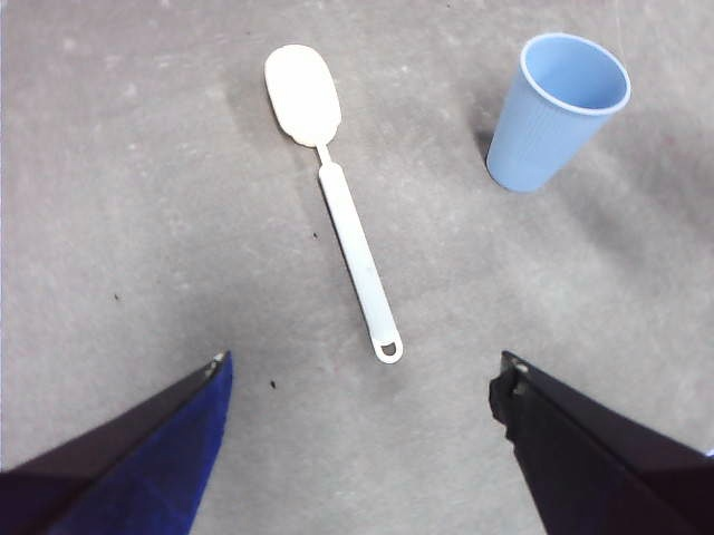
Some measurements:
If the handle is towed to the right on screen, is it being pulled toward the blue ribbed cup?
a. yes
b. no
a

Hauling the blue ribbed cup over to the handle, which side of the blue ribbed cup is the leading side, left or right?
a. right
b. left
b

